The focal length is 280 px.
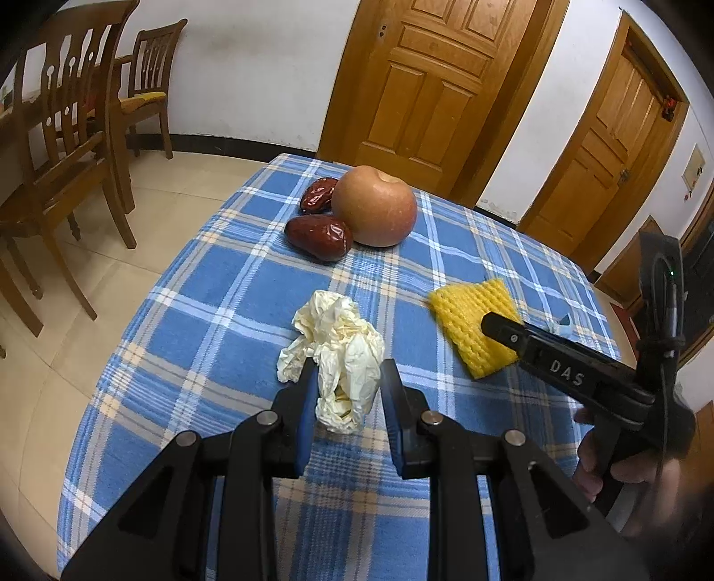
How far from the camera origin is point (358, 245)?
23.6cm

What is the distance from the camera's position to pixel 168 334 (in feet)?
0.46

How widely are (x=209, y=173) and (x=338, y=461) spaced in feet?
5.16

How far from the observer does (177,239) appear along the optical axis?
3.023 ft

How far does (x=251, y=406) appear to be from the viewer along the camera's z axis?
0.13 metres

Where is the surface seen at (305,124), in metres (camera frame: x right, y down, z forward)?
(-0.259, -0.911, 1.236)

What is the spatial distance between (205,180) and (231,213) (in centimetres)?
129.9

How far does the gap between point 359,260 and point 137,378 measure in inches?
7.25

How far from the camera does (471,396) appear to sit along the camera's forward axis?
0.17 m

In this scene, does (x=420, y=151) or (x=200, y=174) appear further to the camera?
(x=420, y=151)

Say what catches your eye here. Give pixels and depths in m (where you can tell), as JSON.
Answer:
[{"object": "blue plaid tablecloth", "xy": [214, 286], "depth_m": 0.171}, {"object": "apple", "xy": [375, 208], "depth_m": 0.200}, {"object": "crumpled cream plastic bag", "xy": [337, 353], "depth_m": 0.112}, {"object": "net", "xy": [473, 329]}]

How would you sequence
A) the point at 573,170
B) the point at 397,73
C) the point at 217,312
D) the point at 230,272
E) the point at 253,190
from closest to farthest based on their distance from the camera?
the point at 217,312
the point at 230,272
the point at 253,190
the point at 397,73
the point at 573,170

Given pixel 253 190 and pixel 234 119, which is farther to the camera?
pixel 234 119

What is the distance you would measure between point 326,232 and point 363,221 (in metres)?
0.03

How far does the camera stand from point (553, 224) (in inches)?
65.05

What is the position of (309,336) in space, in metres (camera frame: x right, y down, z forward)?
(-0.023, 0.021, 0.139)

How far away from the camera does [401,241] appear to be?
0.832ft

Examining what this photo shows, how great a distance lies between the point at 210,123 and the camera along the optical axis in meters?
1.22
